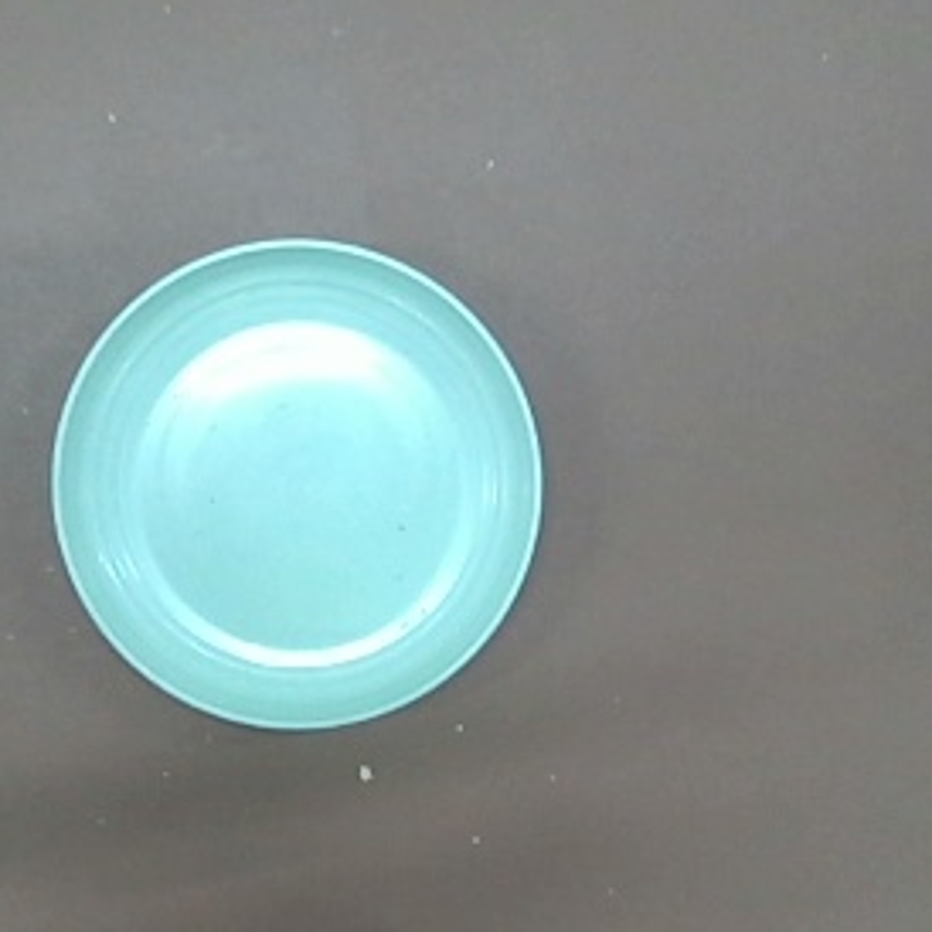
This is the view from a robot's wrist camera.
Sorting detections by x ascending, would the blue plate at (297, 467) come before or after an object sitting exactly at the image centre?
Before

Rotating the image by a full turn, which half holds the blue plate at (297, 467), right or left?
Left

